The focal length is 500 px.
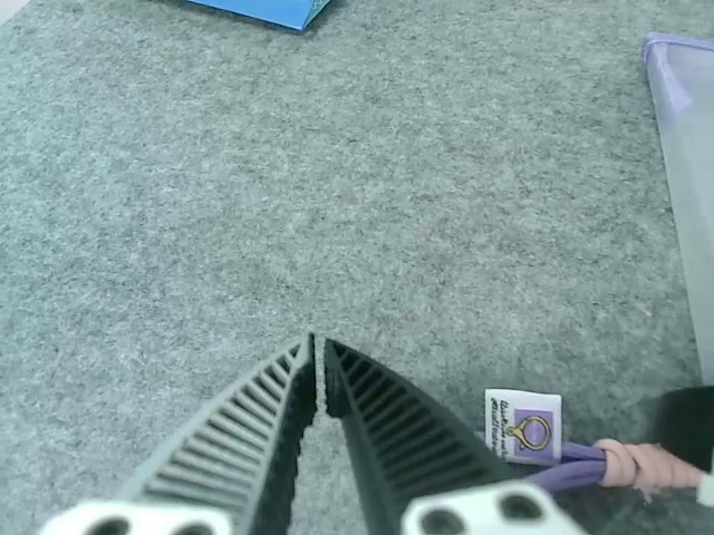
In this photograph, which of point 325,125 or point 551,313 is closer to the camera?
point 551,313

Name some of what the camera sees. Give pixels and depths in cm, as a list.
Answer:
- paper tag (523, 424): 19.8 cm

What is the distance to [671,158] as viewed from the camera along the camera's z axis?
0.274 m

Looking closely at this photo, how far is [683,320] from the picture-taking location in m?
0.227

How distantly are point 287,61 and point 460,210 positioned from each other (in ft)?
0.544

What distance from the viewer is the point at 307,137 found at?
30.3 cm

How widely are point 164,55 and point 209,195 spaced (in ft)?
0.449

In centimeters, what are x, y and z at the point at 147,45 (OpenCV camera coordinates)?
(-14.8, -15.9, 36.0)

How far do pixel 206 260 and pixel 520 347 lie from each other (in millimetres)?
161

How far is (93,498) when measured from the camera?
0.208 metres

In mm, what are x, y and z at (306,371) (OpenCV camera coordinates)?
(-12, 25, 120)

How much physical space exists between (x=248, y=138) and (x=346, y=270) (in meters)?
0.113

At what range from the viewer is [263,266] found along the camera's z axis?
0.259 metres

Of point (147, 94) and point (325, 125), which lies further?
point (147, 94)

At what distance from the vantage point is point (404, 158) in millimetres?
289

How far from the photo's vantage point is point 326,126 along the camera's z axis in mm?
307

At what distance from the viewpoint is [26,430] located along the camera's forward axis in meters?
0.225

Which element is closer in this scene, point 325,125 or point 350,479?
point 350,479
